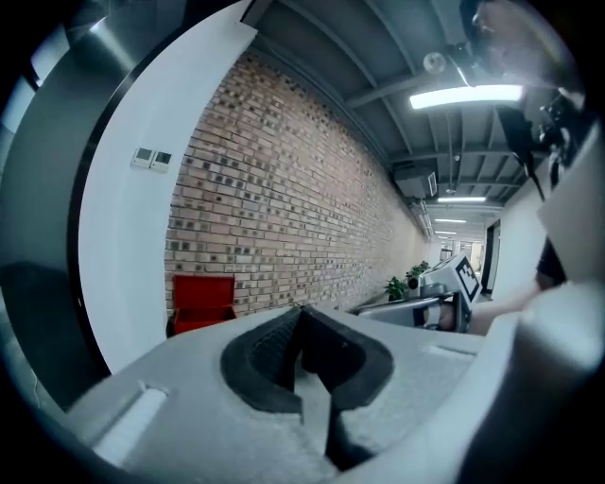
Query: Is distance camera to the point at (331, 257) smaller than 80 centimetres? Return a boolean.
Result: false
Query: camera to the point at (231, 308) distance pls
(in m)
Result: approximately 0.803 metres
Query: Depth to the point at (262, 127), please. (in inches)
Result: approximately 35.2 inches
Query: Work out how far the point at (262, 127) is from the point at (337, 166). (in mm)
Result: approximately 909 millimetres
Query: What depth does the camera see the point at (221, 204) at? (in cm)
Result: approximately 79.7 centimetres
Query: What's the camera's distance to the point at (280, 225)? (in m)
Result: approximately 1.078 metres
